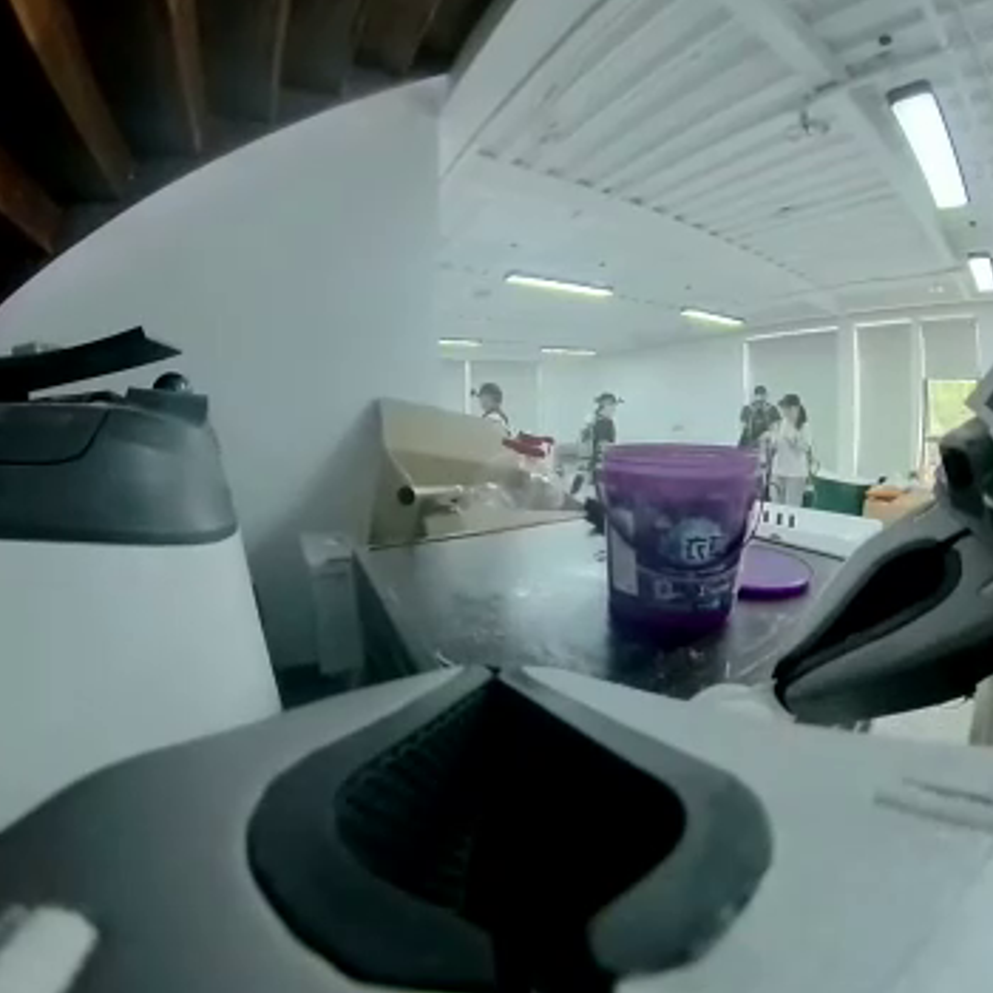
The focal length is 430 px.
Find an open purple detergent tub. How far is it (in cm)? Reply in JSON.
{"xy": [673, 531], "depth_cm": 35.3}
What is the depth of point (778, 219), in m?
2.63
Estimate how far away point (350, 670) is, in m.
1.09
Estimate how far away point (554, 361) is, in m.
5.73
